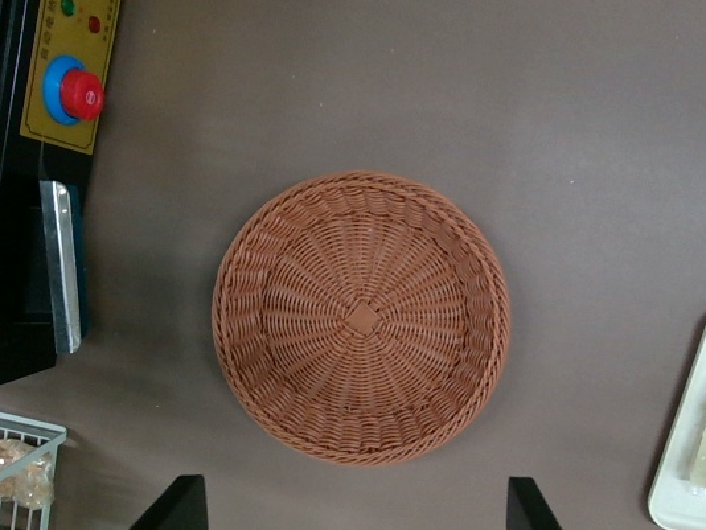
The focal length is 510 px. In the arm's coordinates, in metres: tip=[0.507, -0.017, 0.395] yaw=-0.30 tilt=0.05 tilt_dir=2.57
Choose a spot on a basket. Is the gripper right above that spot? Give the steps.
Basket: pixel (364, 317)
Going straight down, the gripper lands at: (403, 314)
Error right in the picture: about -0.042 m
Error up in the picture: about -0.004 m
Picture right, in the arm's axes = (cos(yaw), sin(yaw)) = (cos(-0.30), sin(-0.30)) = (0.955, -0.296)
Picture up, in the arm's axes = (-sin(yaw), cos(yaw)) = (0.296, 0.955)
Move = error right * picture right + error up * picture up = -0.042 * (0.955, -0.296) + (-0.004) * (0.296, 0.955) = (-0.041, 0.009) m
Goal = tip + move = (0.507, -0.017) + (-0.041, 0.009) = (0.466, -0.008) m
Distance to move = sqrt((-0.041)^2 + 0.009^2) = 0.042 m
Lined up (within 0.02 m)? 0.042 >= 0.02, so no
